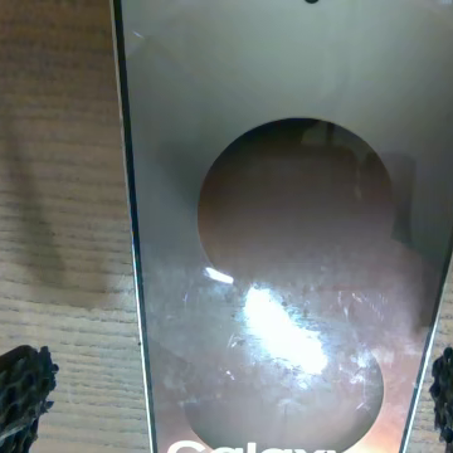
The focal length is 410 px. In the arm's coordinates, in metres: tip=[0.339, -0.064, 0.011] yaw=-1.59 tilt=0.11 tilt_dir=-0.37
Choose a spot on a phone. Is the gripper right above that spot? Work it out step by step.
Phone: pixel (306, 102)
Going straight down, the gripper lands at: (237, 333)
Offset right in the picture: about 0.015 m
Offset up in the picture: about 0.059 m
Picture right, in the arm's axes = (cos(yaw), sin(yaw)) = (cos(-1.59), sin(-1.59)) = (-0.019, -1.000)
Picture up, in the arm's axes = (-sin(yaw), cos(yaw)) = (1.000, -0.019)
Move = offset right * picture right + offset up * picture up = 0.015 * (-0.019, -1.000) + 0.059 * (1.000, -0.019) = (0.059, -0.016) m
Goal = tip + move = (0.339, -0.064) + (0.059, -0.016) = (0.398, -0.080) m
Length of the move = sqrt(0.059^2 + (-0.016)^2) = 0.061 m
Lined up (within 0.02 m)? 0.061 >= 0.02, so no
